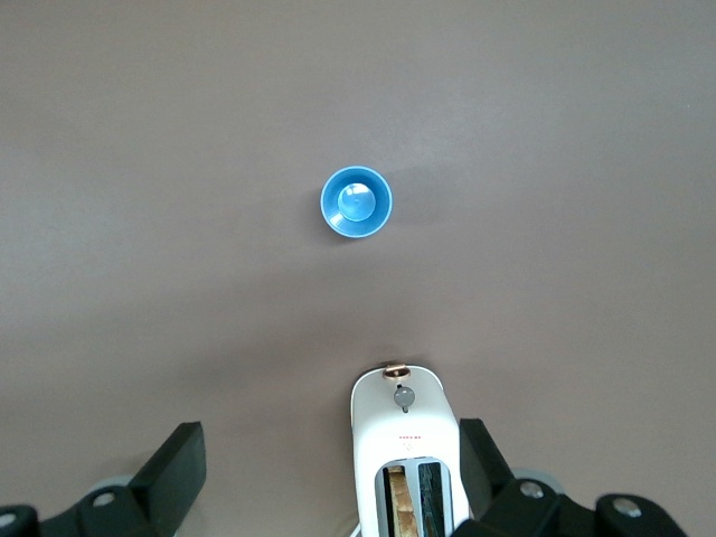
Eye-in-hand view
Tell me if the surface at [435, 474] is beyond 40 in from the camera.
No
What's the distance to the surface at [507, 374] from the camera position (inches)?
25.5
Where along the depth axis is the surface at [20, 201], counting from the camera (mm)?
608
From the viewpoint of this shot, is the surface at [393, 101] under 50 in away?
Yes
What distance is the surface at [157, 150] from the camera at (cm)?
59.7
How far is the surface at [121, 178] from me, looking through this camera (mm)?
603
